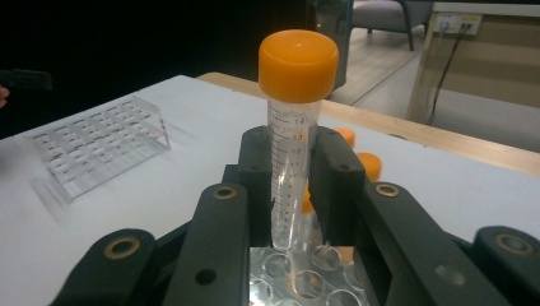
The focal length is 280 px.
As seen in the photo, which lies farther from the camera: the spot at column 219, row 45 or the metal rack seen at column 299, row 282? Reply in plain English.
The spot at column 219, row 45, it's more distant.
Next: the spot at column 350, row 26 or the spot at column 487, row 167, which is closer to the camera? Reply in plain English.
The spot at column 487, row 167 is closest.
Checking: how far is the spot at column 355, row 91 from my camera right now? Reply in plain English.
About 2.312 metres from the camera.
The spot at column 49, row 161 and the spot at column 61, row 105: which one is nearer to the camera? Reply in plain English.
That's the spot at column 49, row 161.
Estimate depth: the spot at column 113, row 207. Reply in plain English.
Somewhere near 0.342 metres.
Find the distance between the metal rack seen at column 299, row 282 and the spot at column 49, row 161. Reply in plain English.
It's about 0.321 metres.
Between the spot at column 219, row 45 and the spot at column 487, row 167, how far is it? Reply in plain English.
That's roughly 1.155 metres.
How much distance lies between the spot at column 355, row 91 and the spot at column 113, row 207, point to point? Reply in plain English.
About 2.248 metres.
